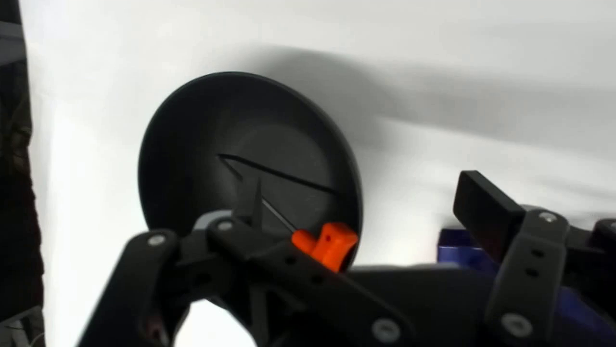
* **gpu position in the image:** not visible
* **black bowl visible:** yes
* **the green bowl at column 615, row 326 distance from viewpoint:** not in view
